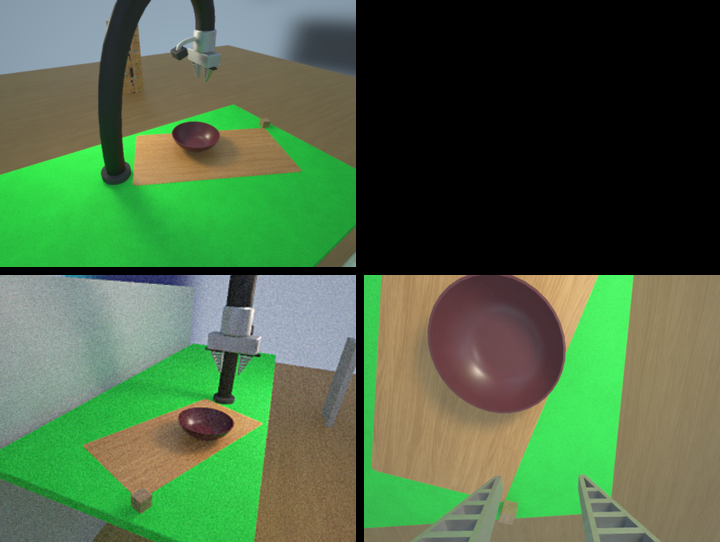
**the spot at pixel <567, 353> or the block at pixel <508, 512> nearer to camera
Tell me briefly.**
Should be the spot at pixel <567, 353>.

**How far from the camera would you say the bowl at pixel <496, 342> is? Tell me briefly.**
Estimated at 29.5 centimeters.

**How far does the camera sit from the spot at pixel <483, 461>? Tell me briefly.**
38.8 centimeters.

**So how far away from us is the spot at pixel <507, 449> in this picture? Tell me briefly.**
37.5 centimeters.

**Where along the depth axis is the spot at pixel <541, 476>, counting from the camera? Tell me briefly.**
About 40.2 centimeters.

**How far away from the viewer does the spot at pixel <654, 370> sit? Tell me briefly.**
The depth is 108.2 centimeters.

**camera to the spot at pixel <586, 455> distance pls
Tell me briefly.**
It's 37.9 centimeters away.

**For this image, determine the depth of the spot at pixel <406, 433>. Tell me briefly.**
I'd estimate 36.7 centimeters.

